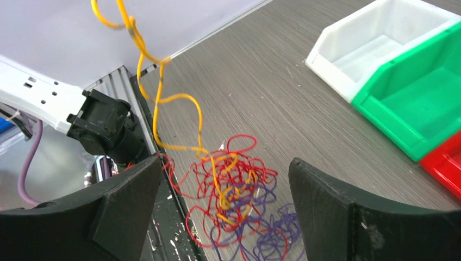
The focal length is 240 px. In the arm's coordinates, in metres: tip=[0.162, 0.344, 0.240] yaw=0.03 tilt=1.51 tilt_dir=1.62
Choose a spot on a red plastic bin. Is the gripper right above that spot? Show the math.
Red plastic bin: at (441, 162)
Going straight down, the gripper lands at: (269, 238)
Gap right in the image ≈ 0.215 m
Gap up in the image ≈ 0.059 m
Image right, in the arm's axes = (cos(yaw), sin(yaw)) = (cos(0.03), sin(0.03)) = (1.000, 0.030)
Image up, in the arm's axes = (-sin(yaw), cos(yaw)) = (-0.030, 1.000)
Move = gap right × image right + gap up × image up = 0.215 × (1.000, 0.030) + 0.059 × (-0.030, 1.000) = (0.213, 0.065) m
New position = tip + move = (0.162, 0.344) + (0.213, 0.065) = (0.375, 0.409) m
Distance to move = √(0.213² + 0.065²) = 0.223 m
Lined up (within 0.02 m)? 0.223 ≥ 0.02, so no
